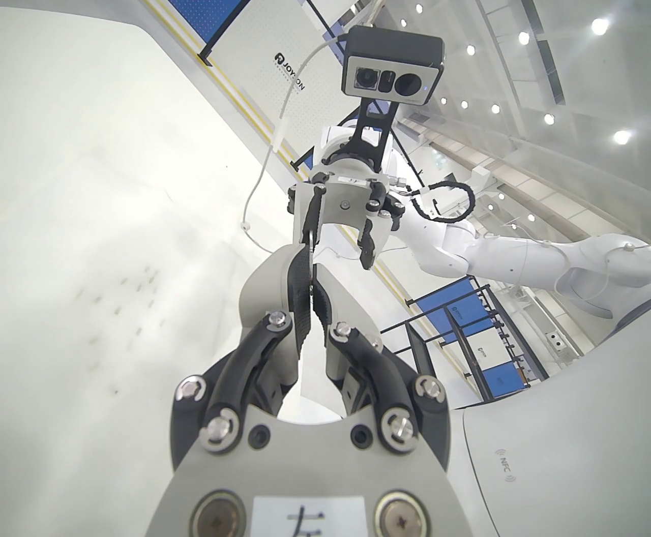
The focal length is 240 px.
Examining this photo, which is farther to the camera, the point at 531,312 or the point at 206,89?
the point at 531,312

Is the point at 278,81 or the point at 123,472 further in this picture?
the point at 278,81

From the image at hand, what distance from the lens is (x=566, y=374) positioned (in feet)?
1.078

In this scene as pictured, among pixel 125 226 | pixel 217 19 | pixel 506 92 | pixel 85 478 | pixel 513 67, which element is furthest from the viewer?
pixel 506 92

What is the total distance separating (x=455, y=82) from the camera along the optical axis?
5235mm

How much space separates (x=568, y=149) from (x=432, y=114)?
10.747 feet

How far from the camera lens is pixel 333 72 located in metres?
2.096

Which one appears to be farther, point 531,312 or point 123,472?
point 531,312

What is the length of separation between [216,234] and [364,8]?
7231mm

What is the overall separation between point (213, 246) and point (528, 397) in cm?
51.6

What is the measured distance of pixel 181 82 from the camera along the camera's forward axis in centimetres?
47.3

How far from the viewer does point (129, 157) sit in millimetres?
288

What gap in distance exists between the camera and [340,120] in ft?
7.801

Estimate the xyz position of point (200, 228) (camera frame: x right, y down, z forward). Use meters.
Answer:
(-0.163, -0.057, 0.339)

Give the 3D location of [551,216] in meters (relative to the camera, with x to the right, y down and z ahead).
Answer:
(4.340, -0.954, 4.257)

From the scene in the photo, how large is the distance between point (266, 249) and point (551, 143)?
6.131 m

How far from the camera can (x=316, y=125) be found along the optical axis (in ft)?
7.983

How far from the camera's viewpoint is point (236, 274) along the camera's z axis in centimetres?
35.8

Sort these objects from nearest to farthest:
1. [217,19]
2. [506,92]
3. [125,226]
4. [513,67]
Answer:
[125,226], [217,19], [513,67], [506,92]

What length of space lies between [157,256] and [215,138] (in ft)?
1.122

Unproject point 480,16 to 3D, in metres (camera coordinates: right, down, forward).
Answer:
(2.765, -4.269, 3.659)

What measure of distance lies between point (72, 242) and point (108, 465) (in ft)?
0.586

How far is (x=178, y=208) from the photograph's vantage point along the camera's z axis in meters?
0.319
